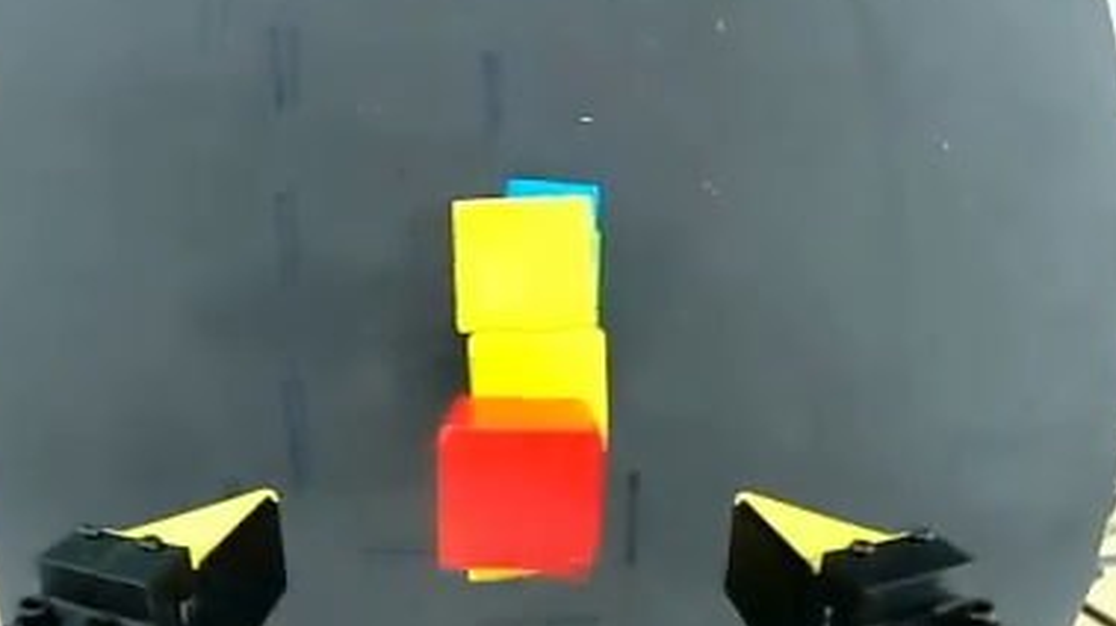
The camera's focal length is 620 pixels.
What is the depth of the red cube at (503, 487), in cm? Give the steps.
Real size ~ 3.0 cm
Edges: (438, 487), (603, 487)
Size in the image = 603 - 438 = 165 px
Distance from the camera = focal length * real size / size in the image = 620 * 3.0 / 165 = 11.3 cm
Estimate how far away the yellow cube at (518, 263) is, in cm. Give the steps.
Real size ~ 3.2 cm
Edges: (456, 266), (598, 261)
Size in the image = sqrt((598 - 456)**2 + (266 - 261)**2) = 142 px
Distance from the camera = focal length * real size / size in the image = 620 * 3.2 / 142 = 14.0 cm
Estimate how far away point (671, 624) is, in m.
0.230
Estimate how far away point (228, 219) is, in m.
0.228
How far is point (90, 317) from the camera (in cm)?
22.9
